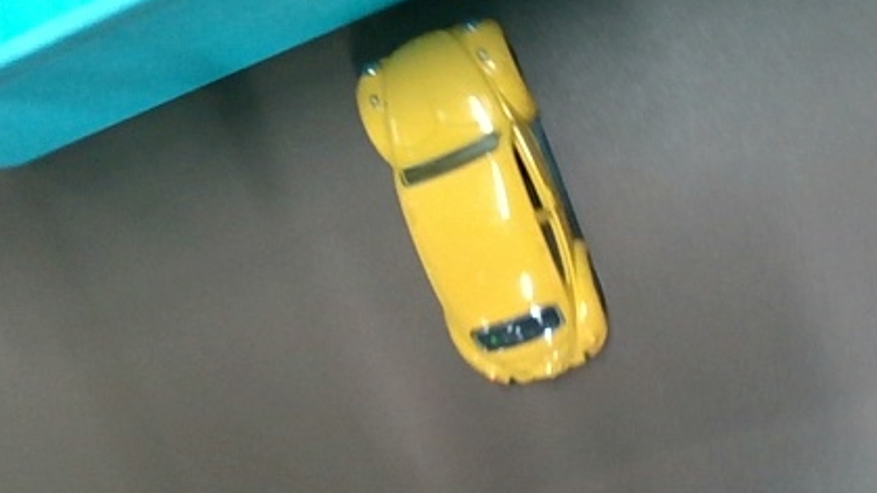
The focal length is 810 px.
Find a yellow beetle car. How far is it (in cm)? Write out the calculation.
Position in the image: (447, 107)
Opposite edges: (418, 39), (557, 375)
Span in the image = √((557 - 418)² + (375 - 39)²) = 364 px
Real span ≈ 10.3 cm
Distance = focal length × real span / span in the image = 810 × 10.3 / 364 = 22.9 cm
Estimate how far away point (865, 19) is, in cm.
22.7
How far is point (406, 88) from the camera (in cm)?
22.3
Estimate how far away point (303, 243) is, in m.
0.263
